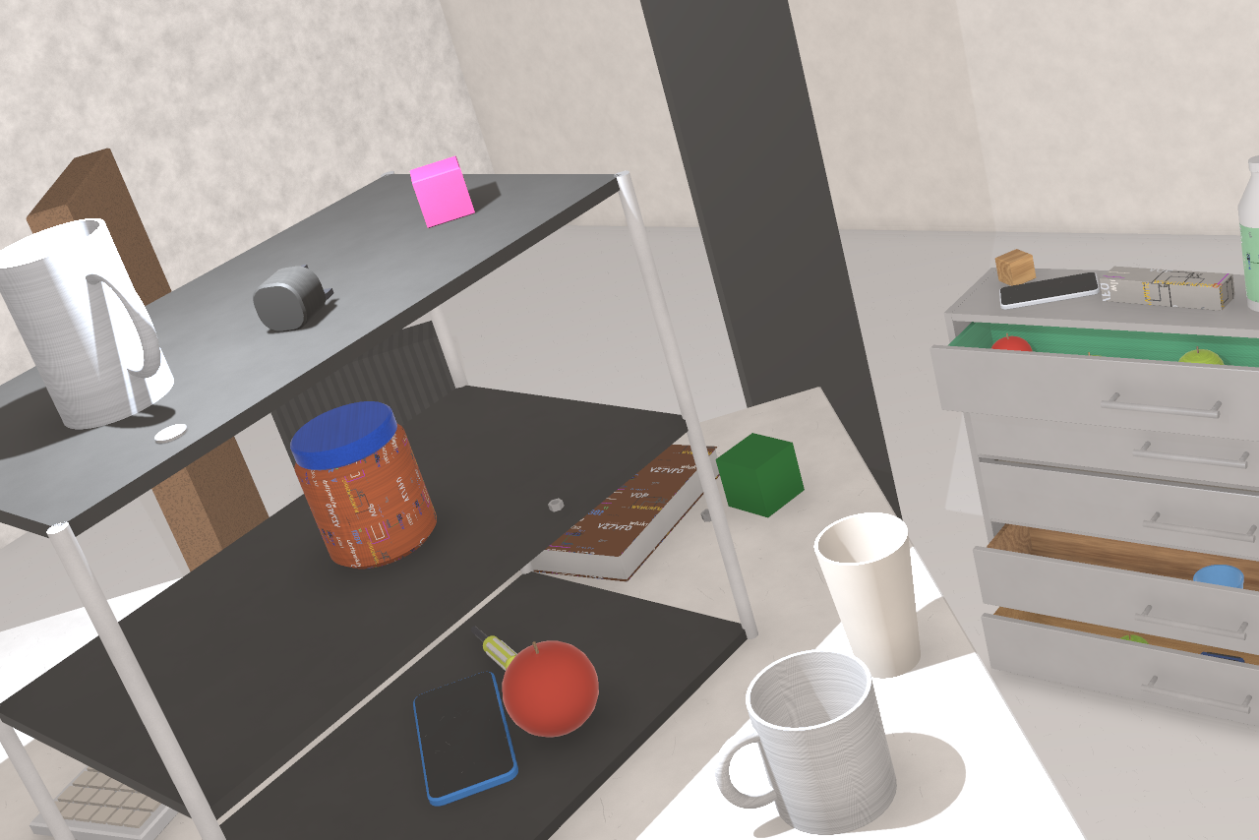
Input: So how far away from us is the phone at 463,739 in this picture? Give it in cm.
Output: 123.8
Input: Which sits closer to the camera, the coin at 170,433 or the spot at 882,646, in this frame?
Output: coin at 170,433
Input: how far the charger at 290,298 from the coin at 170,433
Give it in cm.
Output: 13.6
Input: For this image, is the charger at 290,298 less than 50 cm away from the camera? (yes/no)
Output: no
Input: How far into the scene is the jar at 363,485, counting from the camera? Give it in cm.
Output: 108.3
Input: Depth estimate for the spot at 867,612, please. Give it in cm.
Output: 115.8
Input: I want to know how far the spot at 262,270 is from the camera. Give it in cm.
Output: 113.9
